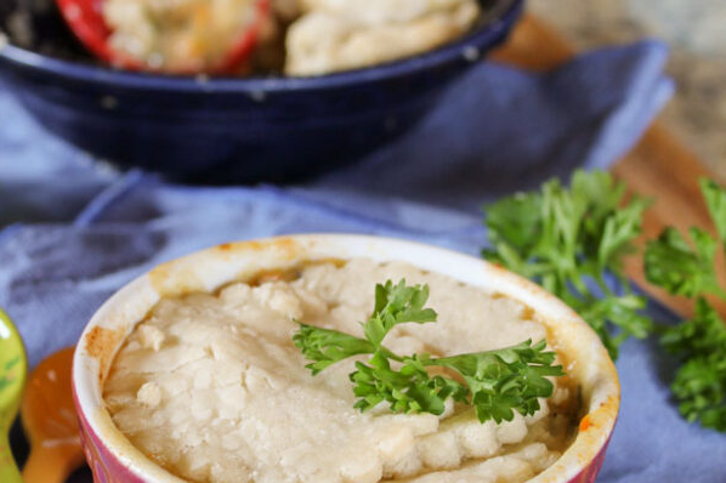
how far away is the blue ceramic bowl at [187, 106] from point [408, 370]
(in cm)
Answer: Estimated: 15.9 centimeters.
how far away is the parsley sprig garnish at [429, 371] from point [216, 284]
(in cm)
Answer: Estimated: 6.2 centimeters.
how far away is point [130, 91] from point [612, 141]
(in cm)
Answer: Estimated: 15.6 centimeters.
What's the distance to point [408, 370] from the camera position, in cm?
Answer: It's roughly 45.1 centimeters from the lens.
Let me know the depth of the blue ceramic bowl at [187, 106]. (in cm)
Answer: The blue ceramic bowl at [187, 106] sits about 58.3 centimeters away.
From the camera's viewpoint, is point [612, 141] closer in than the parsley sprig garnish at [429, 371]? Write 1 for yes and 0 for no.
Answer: 0
